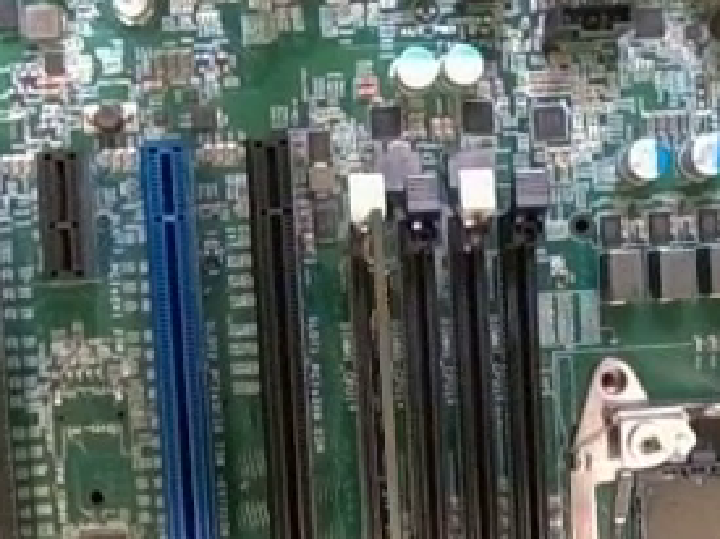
Relative to the camera, the spot at pixel (x=522, y=286) sits at a depth of 21 cm.
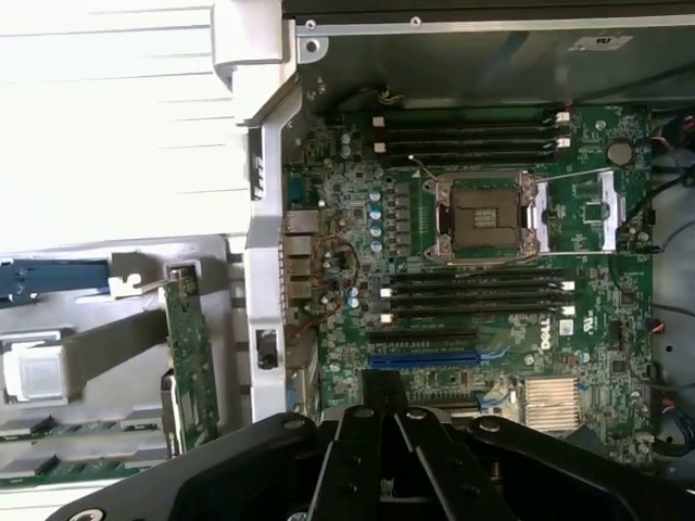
Relative to the camera, the spot at pixel (x=644, y=243) sits at a depth of 36 cm.
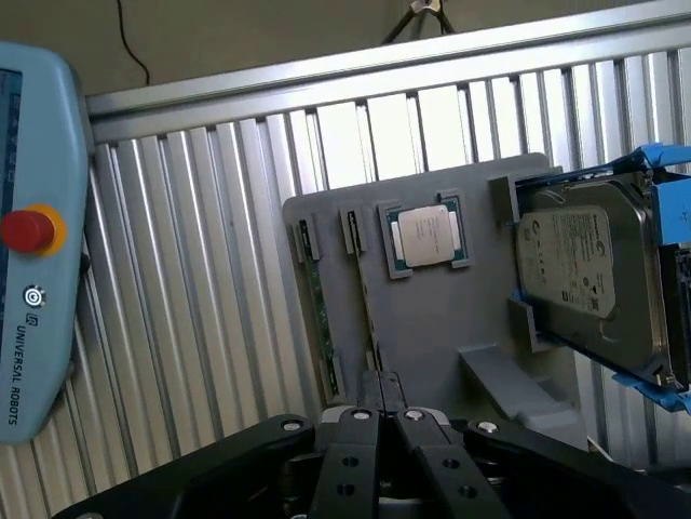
Relative to the camera, the spot at pixel (x=221, y=61) sits at a depth of 110 cm.
